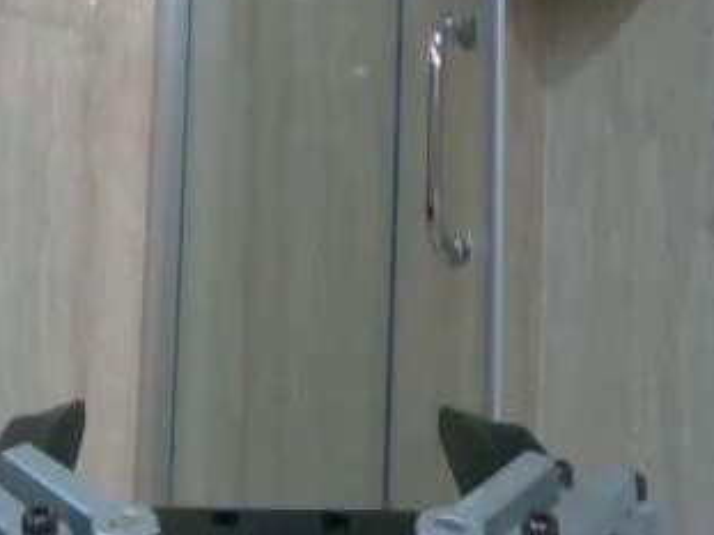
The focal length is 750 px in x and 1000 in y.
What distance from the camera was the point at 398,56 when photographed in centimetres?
69.2

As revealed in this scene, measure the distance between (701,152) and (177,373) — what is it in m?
0.95

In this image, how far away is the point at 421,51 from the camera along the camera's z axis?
67.6 centimetres

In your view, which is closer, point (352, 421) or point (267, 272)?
point (352, 421)

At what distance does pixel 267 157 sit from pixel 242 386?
0.20 metres

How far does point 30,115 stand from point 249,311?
311mm

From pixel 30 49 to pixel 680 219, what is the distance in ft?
3.60

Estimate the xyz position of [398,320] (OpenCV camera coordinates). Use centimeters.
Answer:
(3.4, 3.4, 68.8)

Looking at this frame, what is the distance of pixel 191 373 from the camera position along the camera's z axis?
3.006ft

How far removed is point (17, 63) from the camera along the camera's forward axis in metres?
0.81

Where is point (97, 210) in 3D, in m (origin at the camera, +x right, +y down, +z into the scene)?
(-0.322, -0.052, 0.890)

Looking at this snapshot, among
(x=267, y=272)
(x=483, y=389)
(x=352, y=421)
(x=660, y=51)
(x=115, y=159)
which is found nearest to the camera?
(x=483, y=389)

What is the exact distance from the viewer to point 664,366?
140.2cm

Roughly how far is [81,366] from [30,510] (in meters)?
0.81

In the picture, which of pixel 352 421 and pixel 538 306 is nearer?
pixel 352 421

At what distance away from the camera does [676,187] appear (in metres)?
1.40

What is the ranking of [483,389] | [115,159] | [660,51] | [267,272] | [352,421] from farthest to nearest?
[660,51] > [115,159] > [267,272] > [352,421] > [483,389]

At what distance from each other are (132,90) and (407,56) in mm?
404

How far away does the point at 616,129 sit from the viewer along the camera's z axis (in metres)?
1.47

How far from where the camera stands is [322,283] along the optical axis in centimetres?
75.9

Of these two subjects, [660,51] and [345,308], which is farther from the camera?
[660,51]

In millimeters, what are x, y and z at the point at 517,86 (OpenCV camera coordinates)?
(291, -256, 1441)

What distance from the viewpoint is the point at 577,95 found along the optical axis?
1517 mm
